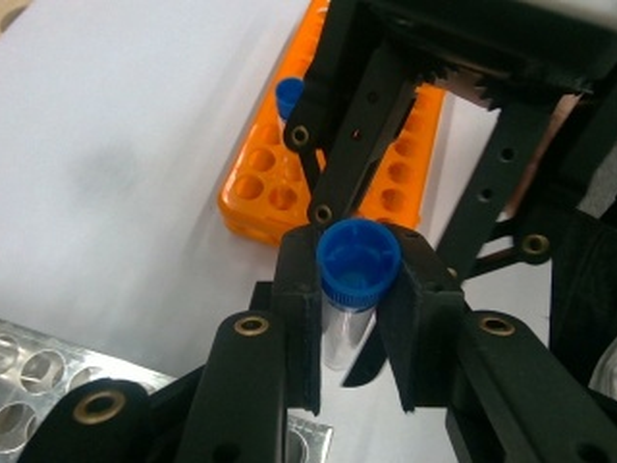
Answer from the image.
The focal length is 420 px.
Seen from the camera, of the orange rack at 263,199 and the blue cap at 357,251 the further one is the orange rack.
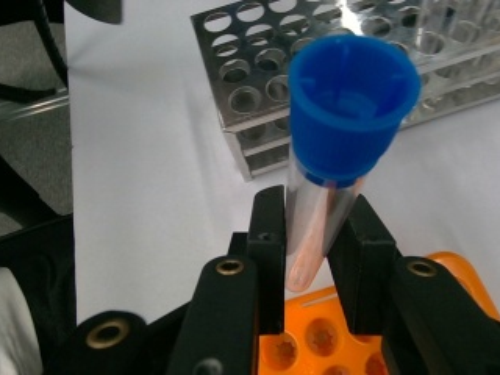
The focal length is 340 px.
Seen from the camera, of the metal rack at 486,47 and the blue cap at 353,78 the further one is the metal rack.
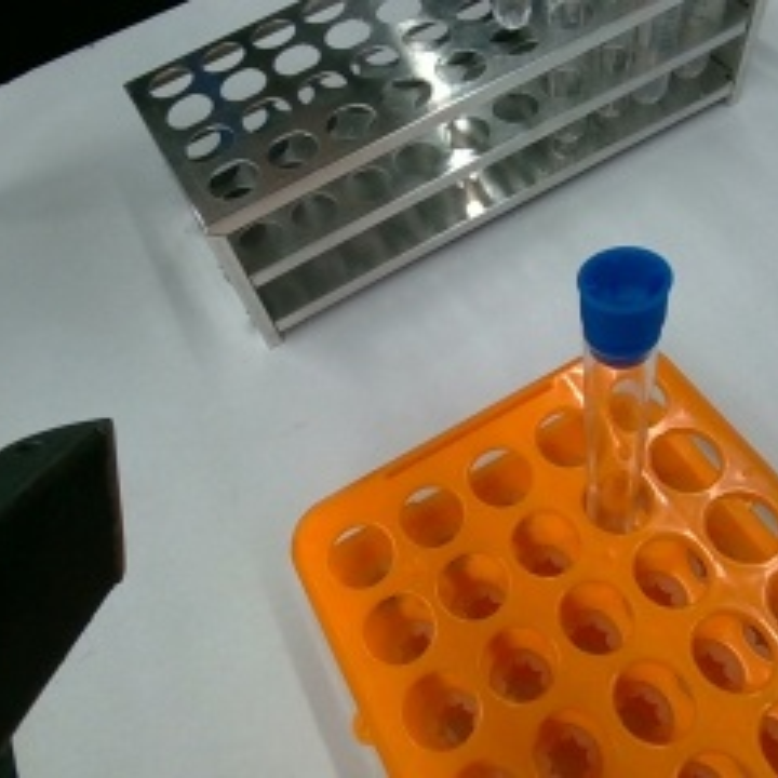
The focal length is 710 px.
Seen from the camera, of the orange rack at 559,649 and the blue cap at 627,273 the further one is the orange rack.
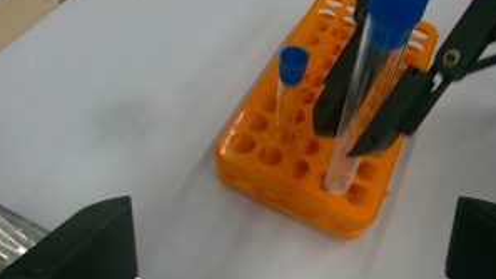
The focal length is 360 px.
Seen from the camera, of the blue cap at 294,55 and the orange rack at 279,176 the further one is the orange rack.
